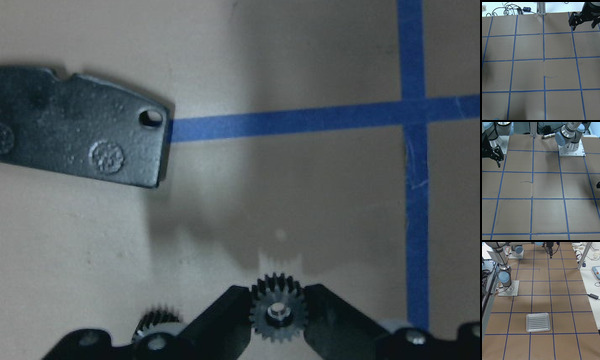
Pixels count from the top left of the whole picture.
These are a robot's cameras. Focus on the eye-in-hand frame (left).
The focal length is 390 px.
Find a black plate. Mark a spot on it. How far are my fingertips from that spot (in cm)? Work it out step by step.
Where the fingertips would meet: at (274, 299), depth ≈ 16.0 cm
Black plate: at (74, 138), depth ≈ 15.9 cm
Ahead = object depth - fingertip depth = 15.9 - 16.0 = -0.1 cm
Right of the fingertips ≈ -8.2 cm
Down from the fingertips ≈ -6.6 cm
Straight-line distance = sqrt(ahead^2 + right^2 + down^2) = sqrt((-0.1)^2 + (-8.2)^2 + (-6.6)^2) = 10.5 cm
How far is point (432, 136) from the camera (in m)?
0.167
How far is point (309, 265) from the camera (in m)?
0.177
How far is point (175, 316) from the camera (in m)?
0.181
